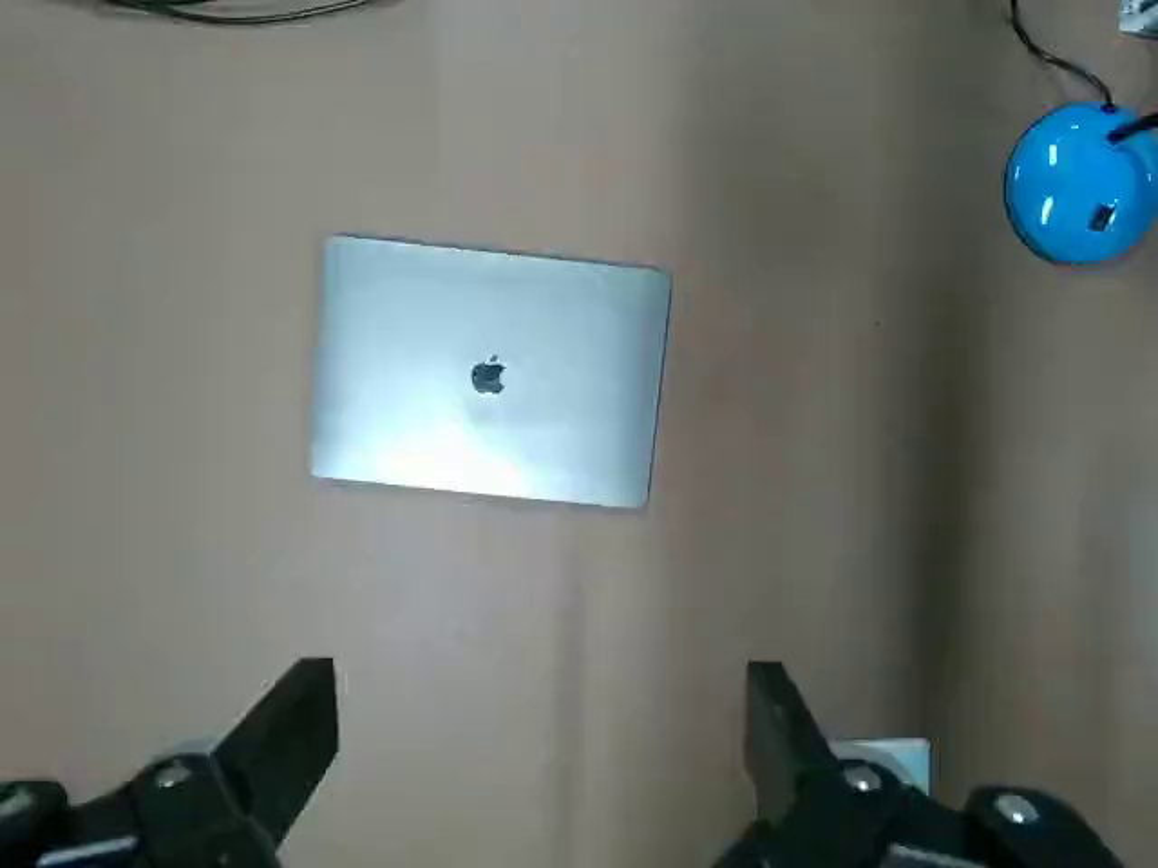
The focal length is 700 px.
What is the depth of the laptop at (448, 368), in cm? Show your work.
Real span ≈ 30.5 cm
Edges: (316, 354), (658, 391)
Apparent span = sqrt((658 - 316)^2 + (391 - 354)^2) = 344 px
Distance from the camera = focal length * real span / apparent span = 700 * 30.5 / 344 = 62.1 cm
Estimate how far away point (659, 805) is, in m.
0.663
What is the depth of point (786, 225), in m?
0.623
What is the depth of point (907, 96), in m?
0.617
